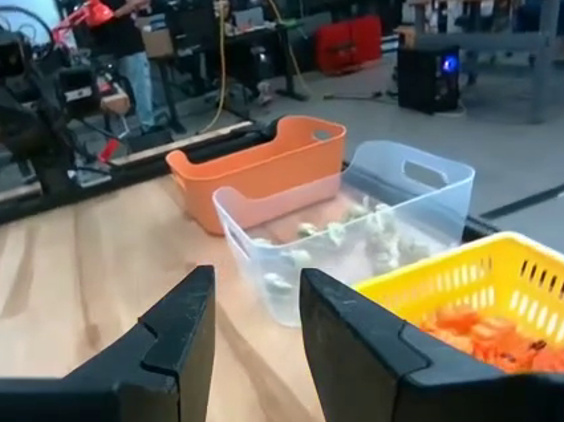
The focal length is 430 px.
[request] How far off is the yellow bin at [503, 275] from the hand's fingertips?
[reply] Close to 268 millimetres.
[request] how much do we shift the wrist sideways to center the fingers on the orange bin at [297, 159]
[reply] Just about 68 millimetres right.
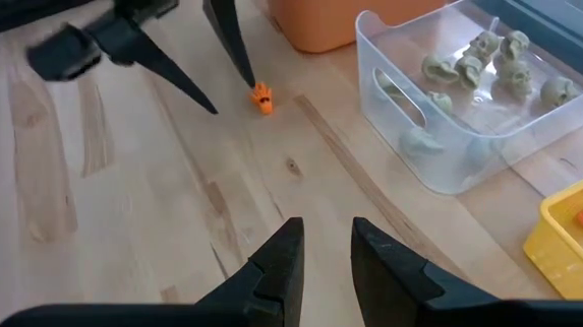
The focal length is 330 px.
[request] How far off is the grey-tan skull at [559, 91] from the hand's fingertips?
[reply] Close to 268 millimetres.
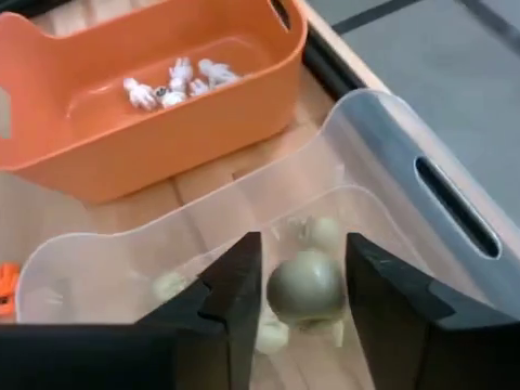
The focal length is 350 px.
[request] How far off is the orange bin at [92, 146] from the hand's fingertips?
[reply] Close to 142 millimetres.
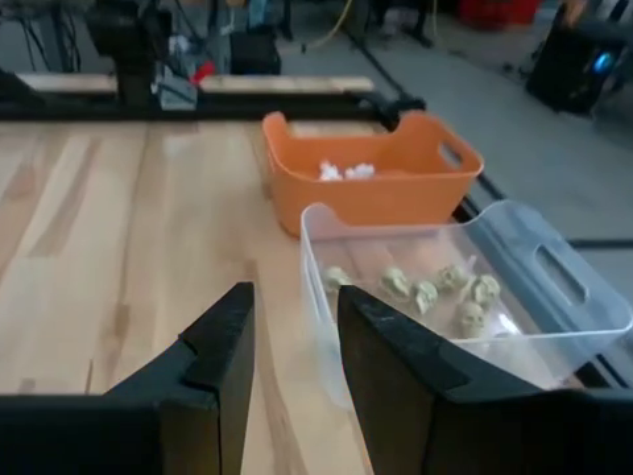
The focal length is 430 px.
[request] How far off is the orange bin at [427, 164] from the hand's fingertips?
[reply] Close to 432 millimetres.
